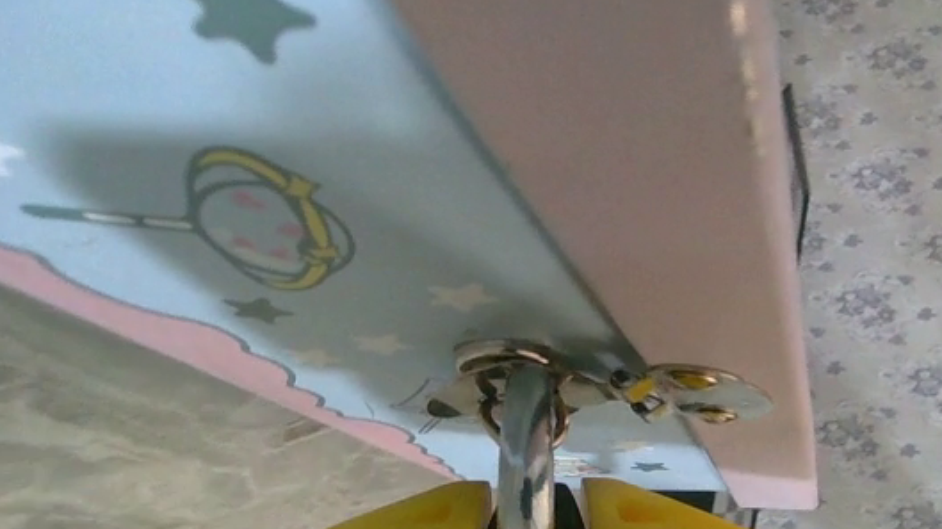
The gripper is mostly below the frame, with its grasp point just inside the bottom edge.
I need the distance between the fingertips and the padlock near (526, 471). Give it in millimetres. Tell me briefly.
It measures 27 millimeters.
